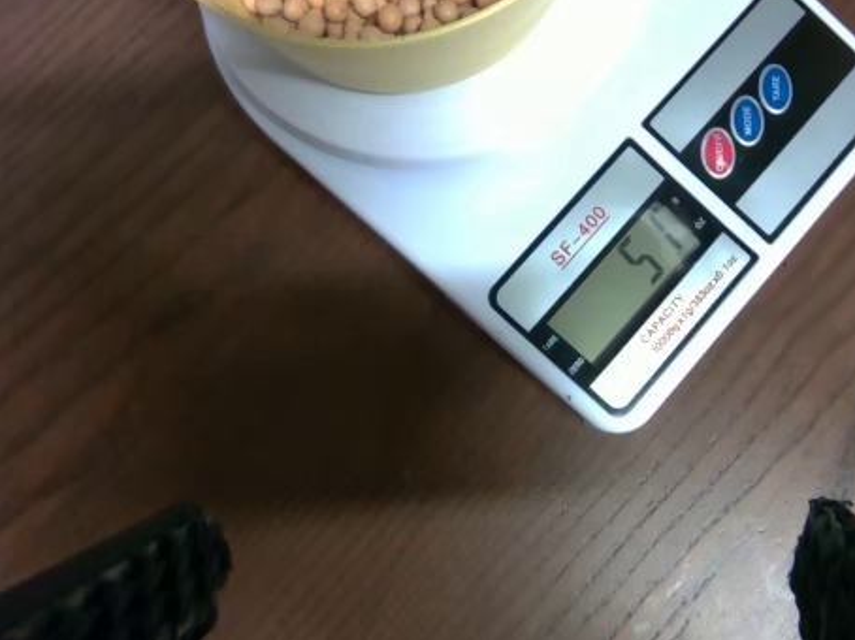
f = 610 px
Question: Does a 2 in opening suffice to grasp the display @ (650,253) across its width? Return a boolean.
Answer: True

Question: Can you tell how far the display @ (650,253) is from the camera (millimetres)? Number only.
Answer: 182

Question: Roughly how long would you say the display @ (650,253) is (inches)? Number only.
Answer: 2.0

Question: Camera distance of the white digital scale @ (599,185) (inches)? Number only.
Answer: 7.2

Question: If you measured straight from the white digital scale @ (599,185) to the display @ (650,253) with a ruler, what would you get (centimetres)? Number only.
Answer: 2.5

